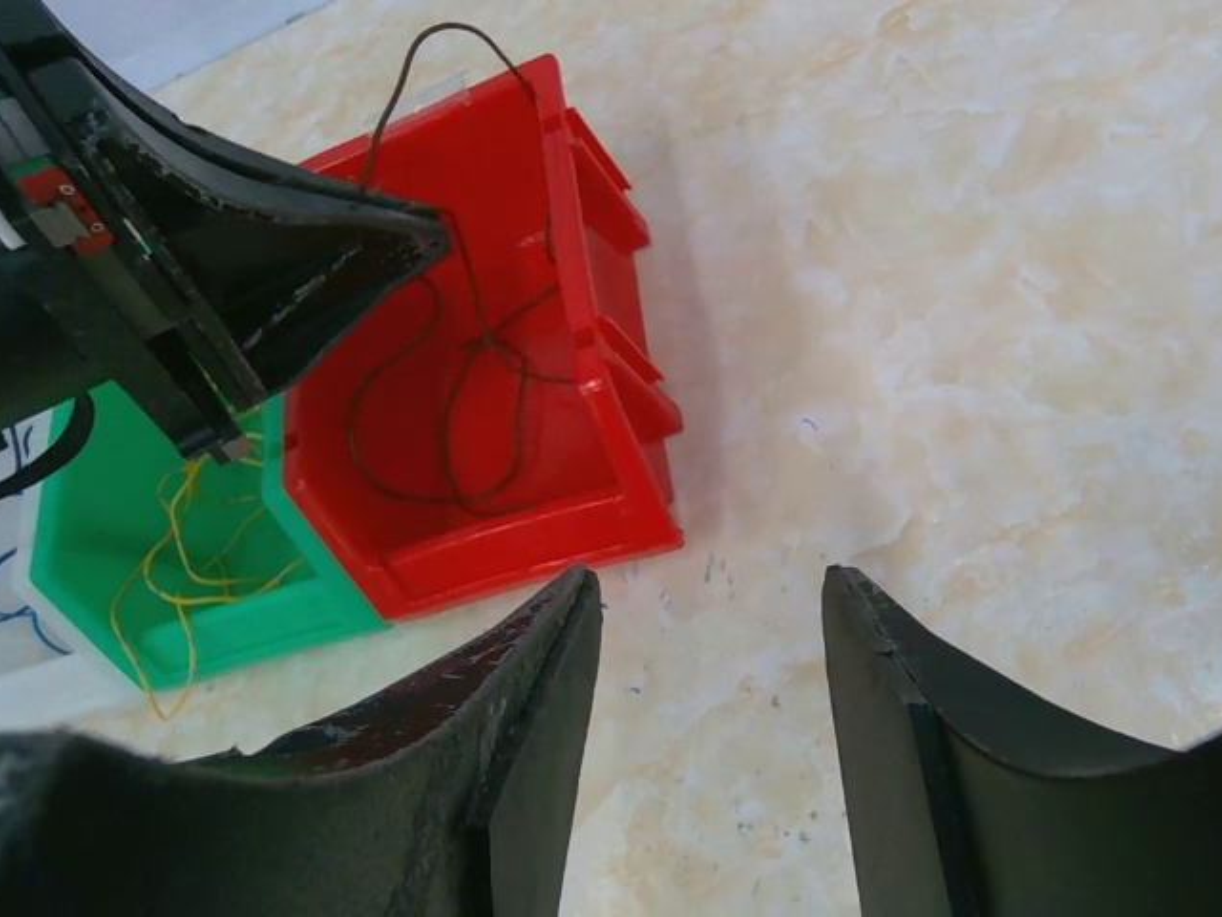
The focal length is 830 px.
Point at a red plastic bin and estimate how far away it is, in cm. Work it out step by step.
Position in the image: (558, 457)
Edge pixels: (403, 118), (524, 581)
Apparent span = √((524 - 403)² + (581 - 118)²) = 479 px
Actual span ≈ 18.1 cm
Depth = focal length · actual span / apparent span = 830 · 18.1 / 479 = 31.4 cm
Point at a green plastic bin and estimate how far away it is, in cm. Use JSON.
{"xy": [102, 516], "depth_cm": 32.8}
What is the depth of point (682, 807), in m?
0.282
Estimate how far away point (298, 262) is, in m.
0.236
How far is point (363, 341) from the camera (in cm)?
32.4
